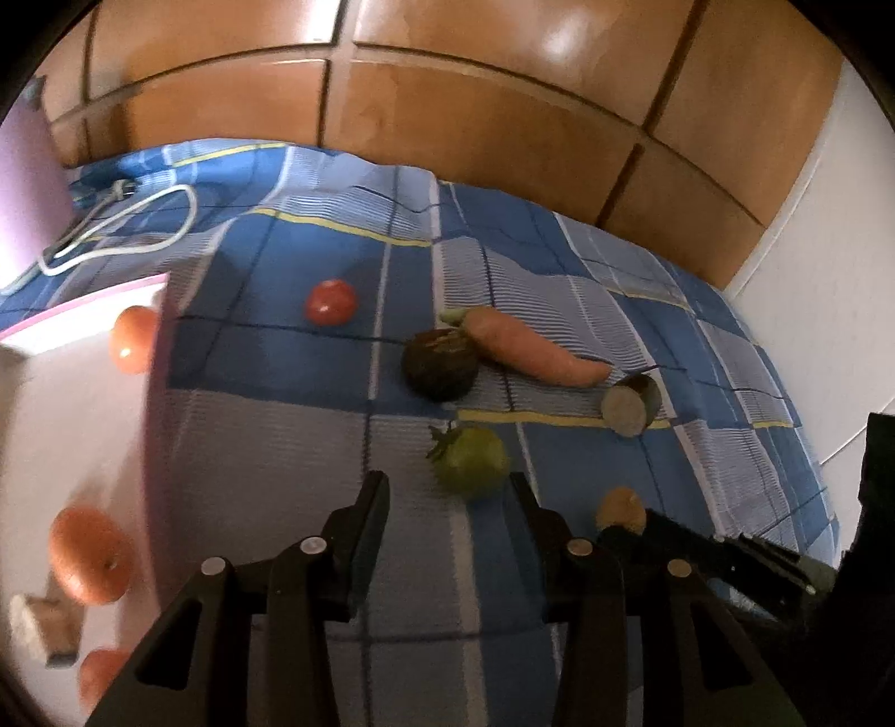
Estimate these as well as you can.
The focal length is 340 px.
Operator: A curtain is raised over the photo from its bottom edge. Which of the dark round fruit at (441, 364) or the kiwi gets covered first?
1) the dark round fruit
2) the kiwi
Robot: 2)
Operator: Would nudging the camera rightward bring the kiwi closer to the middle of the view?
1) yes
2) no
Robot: 1)
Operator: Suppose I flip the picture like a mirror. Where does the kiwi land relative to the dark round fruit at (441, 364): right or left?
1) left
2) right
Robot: 1)
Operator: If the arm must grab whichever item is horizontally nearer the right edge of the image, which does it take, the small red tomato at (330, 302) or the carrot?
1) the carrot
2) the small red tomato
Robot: 1)
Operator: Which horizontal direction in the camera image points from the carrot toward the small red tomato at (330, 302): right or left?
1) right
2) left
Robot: 2)
